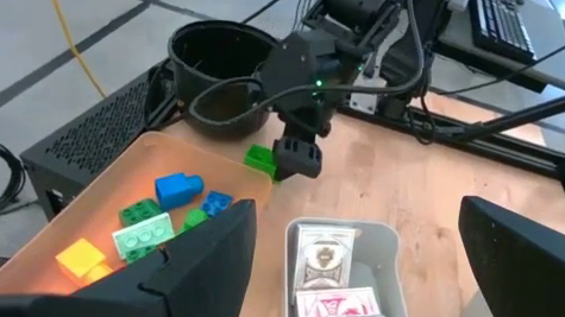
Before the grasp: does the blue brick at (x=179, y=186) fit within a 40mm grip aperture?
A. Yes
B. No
B
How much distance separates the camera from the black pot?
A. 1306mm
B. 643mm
B
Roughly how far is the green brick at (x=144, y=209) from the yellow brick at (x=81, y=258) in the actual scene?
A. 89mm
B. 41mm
A
